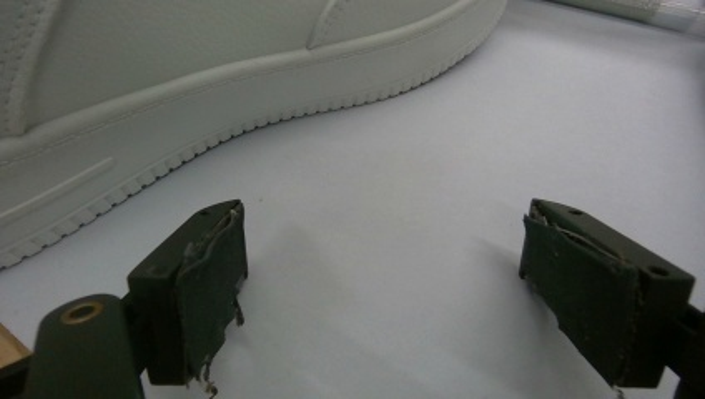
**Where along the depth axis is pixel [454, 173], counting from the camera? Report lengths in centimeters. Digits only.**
12.6

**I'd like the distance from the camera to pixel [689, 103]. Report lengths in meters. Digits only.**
0.149

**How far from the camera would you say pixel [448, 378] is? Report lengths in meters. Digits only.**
0.087

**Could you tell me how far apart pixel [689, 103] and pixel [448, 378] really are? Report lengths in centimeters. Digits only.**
15.6

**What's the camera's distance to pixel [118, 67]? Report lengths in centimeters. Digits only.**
9.7

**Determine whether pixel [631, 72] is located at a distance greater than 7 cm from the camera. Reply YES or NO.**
YES

